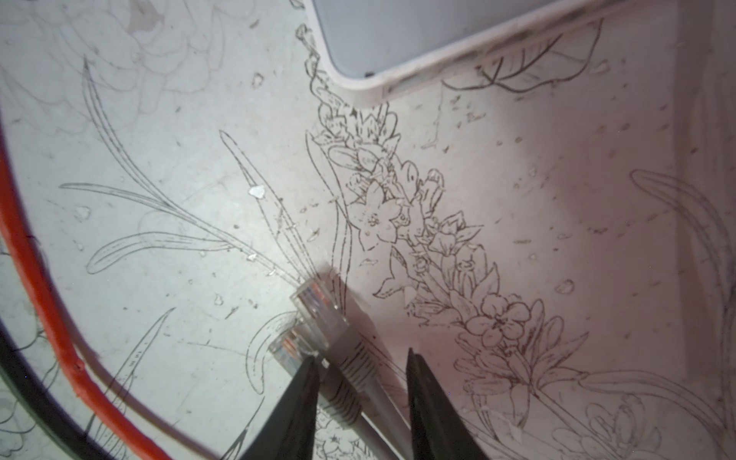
The range from the camera to the point at [545, 316] is 9.9 cm.
The point at [265, 90] appears at a camera distance of 9.3 cm.
Relative to the camera, the point at [355, 179] sits at a depth of 9.6 cm.
